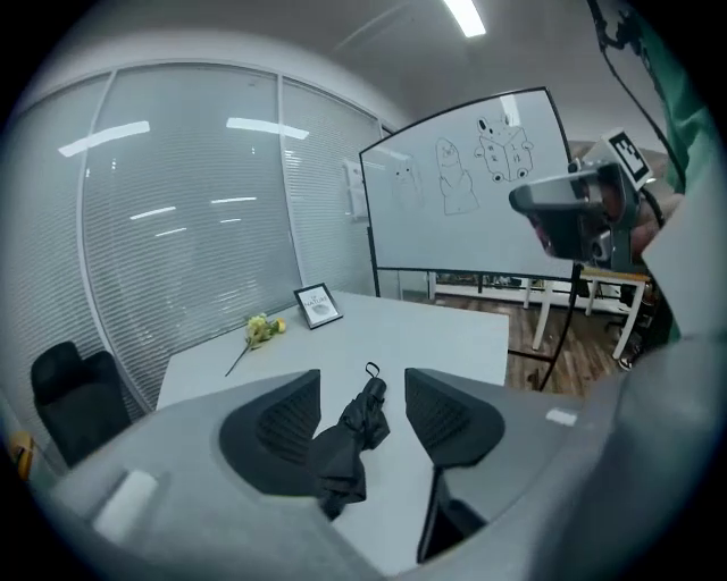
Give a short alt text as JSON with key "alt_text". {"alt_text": "Fisheye view of a gripper over a white table in an office, with a whiteboard of cartoon drawings behind it"}
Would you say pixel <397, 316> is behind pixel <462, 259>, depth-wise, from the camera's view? no
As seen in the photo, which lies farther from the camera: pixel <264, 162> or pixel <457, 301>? pixel <457, 301>
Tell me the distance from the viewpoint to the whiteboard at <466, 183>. 71.7 centimetres
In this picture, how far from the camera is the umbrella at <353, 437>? 21.3 centimetres
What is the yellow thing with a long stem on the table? A flower
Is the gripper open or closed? Open
